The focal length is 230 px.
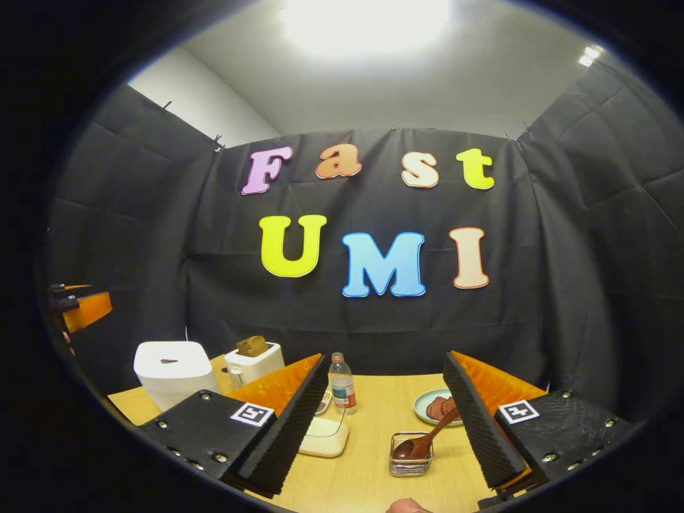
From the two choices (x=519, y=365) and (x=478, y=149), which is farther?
(x=478, y=149)

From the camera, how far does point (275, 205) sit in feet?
3.548

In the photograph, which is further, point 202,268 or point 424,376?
point 202,268

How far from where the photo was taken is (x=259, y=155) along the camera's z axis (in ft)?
3.812

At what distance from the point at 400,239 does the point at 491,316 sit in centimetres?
56.6

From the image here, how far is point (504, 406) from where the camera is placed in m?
0.054

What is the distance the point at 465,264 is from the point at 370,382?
671mm

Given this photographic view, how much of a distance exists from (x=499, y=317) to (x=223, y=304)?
4.339ft

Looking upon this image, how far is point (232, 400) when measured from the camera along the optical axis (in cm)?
7.2

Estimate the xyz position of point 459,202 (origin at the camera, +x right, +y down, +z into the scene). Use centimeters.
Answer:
(53.7, -29.1, 93.4)

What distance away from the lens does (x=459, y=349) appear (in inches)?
31.84

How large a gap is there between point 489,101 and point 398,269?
7.221 ft

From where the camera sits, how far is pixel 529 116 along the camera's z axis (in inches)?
51.08

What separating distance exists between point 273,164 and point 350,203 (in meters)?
0.529

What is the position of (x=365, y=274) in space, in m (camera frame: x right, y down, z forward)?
(0.096, 0.087, 0.957)

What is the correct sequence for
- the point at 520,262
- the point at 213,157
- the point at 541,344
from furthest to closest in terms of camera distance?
the point at 213,157 → the point at 520,262 → the point at 541,344

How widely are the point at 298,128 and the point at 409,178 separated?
7.931ft

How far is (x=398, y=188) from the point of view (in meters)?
0.999

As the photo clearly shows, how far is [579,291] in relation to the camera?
47.7cm

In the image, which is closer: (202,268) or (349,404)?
(349,404)

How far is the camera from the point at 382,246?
3.162 feet

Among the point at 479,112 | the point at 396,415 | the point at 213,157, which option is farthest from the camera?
the point at 479,112

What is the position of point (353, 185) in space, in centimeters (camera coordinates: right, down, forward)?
(4.3, -38.0, 103.9)
